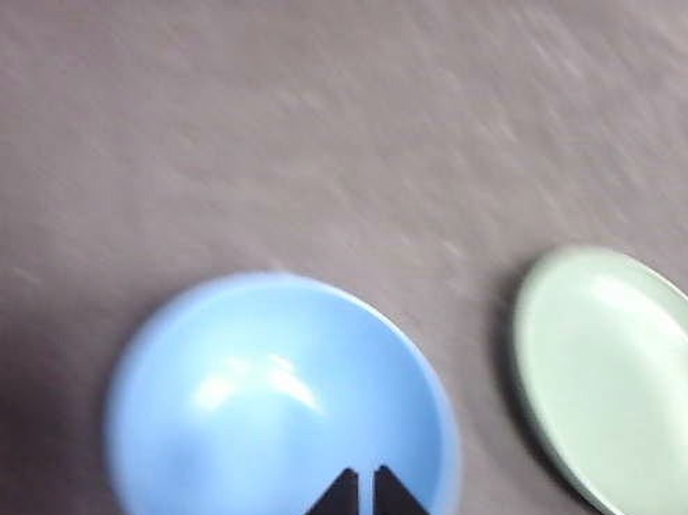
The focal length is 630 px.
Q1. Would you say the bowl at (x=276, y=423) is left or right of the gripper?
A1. With respect to the fingers, the bowl at (x=276, y=423) is located on the left.

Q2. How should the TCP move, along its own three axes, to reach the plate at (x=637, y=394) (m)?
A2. The fingertips will meet the plate at (x=637, y=394) after a gripper-frame move of 0.178 metres right, 0.113 metres down and 0.275 metres forward.

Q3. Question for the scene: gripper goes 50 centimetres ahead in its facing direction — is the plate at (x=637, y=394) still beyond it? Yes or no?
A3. no

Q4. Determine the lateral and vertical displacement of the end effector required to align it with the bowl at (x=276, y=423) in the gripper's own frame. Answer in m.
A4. The in-plane displacement from the gripper axis to the bowl at (x=276, y=423) amounts to 0.043 metres left and 0.071 metres down.

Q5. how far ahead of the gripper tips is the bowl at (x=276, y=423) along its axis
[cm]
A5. For the fingertips to be even with the bowl at (x=276, y=423), the arm must advance 15.7 centimetres.

